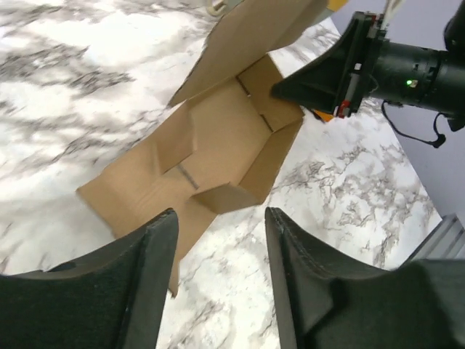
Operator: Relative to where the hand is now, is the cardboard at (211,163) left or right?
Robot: Left.
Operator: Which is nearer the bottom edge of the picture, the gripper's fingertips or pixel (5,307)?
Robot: Pixel (5,307).
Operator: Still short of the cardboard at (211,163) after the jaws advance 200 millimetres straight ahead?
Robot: No.
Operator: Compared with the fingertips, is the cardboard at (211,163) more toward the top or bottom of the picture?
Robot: Top.
